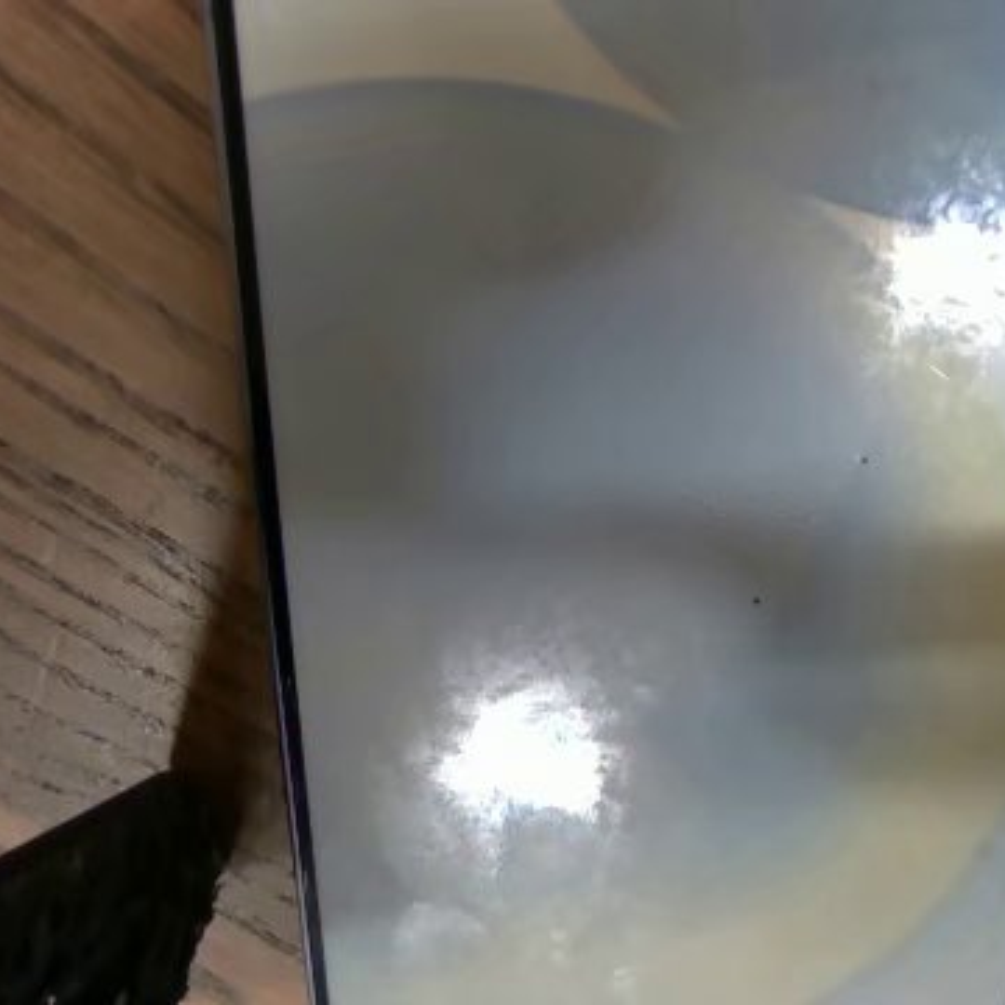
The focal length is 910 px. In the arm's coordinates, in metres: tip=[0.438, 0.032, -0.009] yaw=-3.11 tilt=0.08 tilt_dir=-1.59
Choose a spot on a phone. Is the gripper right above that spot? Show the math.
Phone: at (752, 291)
Where the gripper would land: (630, 824)
Offset right in the image: about 0.010 m
Offset up in the image: about 0.055 m
Image right, in the arm's axes = (cos(yaw), sin(yaw)) = (cos(-3.11), sin(-3.11)) = (-1.000, -0.032)
Image up, in the arm's axes = (-sin(yaw), cos(yaw)) = (0.032, -1.000)
Move = offset right * image right + offset up * image up = 0.010 * (-1.000, -0.032) + 0.055 * (0.032, -1.000) = (-0.008, -0.055) m
New position = tip + move = (0.438, 0.032) + (-0.008, -0.055) = (0.430, -0.023) m
Distance to move = sqrt((-0.008)^2 + (-0.055)^2) = 0.056 m
Lined up (within 0.02 m)? 0.056 >= 0.02, so no
